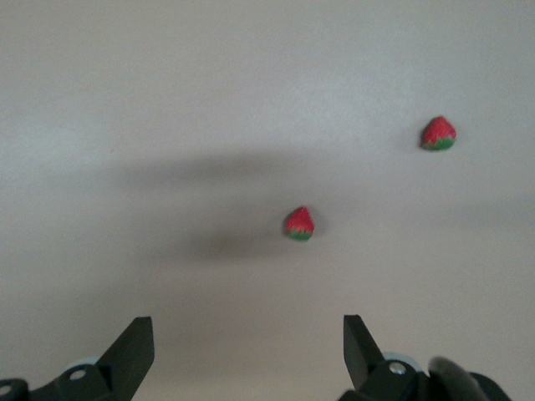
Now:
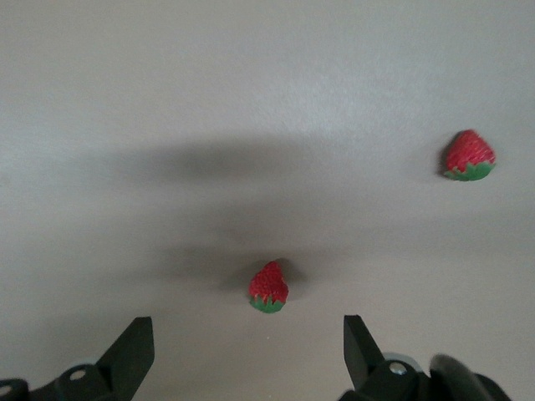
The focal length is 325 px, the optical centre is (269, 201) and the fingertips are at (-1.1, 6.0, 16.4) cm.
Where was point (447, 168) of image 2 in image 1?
[425, 141]
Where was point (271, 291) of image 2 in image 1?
[303, 222]
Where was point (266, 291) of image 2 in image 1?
[300, 223]
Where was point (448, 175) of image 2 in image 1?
[425, 146]
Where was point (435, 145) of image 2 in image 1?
[417, 127]
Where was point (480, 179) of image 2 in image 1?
[447, 149]
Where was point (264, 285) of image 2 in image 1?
[298, 218]
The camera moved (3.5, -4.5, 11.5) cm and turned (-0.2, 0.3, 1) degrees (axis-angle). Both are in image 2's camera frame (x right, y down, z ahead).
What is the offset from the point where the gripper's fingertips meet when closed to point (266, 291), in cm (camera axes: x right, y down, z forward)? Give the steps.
Match in image 1: (300, 223)
Lens distortion: small
Without the rotation = (300, 223) rotated by (0.2, -0.3, -1) degrees = (299, 221)
Parallax in y = 221 - 291 = -70 px
Pixels from centre = 221 - 201 = 20 px
Depth = (focal length · move down - pixels from centre · move ahead) / parallax = (325 · (-4.5) - 20 · 11.5) / (-70) = (-1462.5 - 230) / (-70) = -1692.5 / (-70) = 24.2 cm
Right of the camera = (x - centre x) · depth / focal length = (266 - 269) · 24.2 / 325 = -0.2 cm
Down from the camera = (y - centre y) · depth / focal length = (291 - 201) · 24.2 / 325 = 6.7 cm
Offset = (right, down, depth) - fingertips = (-0.2, 6.7, 24.2) - (-1.1, 6.0, 16.4) = (0.9, 0.7, 7.8) cm
Between the fingers? no
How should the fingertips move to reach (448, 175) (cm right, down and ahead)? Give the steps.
Match in image 1: (425, 146)
Lens distortion: small
Without the rotation = (425, 146) rotated by (0.2, -0.3, -1) degrees = (422, 142)
Parallax in y = 142 - 175 = -33 px
Pixels from centre = 142 - 201 = -59 px
Depth = (focal length · move down - pixels from centre · move ahead) / parallax = (325 · (-4.5) - (-59) · 11.5) / (-33) = (-1462.5 - (-678.5)) / (-33) = -784 / (-33) = 23.8 cm
Right of the camera ≈ 13.3 cm
Down from the camera ≈ -2.0 cm
Offset = (right, down, depth) - fingertips = (13.3, -2.0, 23.8) - (-1.1, 6.0, 16.4) = (14.4, -8.0, 7.4) cm
Between the fingers? no
